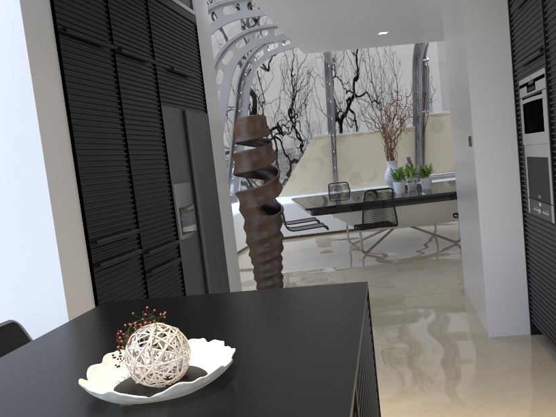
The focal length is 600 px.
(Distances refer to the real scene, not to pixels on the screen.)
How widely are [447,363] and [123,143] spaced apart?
234 centimetres

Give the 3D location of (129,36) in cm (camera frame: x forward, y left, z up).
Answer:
(386, 93, 107)

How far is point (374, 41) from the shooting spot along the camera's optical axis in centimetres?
868

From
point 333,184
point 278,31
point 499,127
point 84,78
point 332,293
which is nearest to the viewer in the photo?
point 332,293

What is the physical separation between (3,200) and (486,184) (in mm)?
2843

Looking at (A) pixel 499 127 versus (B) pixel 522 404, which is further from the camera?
(A) pixel 499 127

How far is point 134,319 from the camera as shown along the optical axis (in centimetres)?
199

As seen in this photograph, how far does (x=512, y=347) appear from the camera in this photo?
12.3ft

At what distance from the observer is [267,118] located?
1056cm

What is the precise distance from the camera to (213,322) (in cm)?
182

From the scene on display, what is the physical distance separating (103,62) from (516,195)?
8.79ft

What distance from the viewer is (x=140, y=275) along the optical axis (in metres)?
3.67

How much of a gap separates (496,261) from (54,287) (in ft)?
8.94

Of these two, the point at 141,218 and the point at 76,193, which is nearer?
the point at 76,193

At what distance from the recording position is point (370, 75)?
10438 millimetres

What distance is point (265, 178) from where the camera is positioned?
647 cm

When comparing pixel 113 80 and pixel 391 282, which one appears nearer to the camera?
pixel 113 80

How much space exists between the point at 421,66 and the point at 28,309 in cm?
855

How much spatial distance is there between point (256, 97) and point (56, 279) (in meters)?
7.90

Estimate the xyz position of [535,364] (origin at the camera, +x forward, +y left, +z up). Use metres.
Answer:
(3.41, -1.49, -0.90)

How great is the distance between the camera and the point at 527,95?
3484 mm

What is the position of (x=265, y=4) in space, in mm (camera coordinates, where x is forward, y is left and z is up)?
(6096, 126, 2029)

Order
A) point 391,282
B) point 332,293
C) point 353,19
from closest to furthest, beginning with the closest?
point 332,293 → point 391,282 → point 353,19
